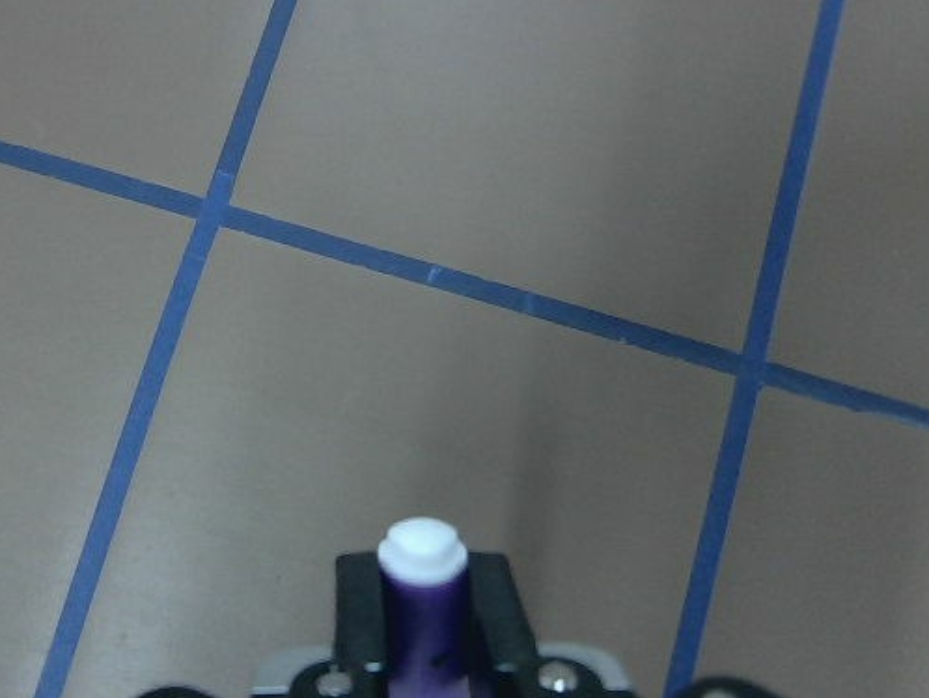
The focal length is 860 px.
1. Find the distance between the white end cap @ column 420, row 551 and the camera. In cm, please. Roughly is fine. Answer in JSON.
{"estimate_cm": 14}
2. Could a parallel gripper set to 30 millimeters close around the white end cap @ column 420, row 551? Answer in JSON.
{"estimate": true}
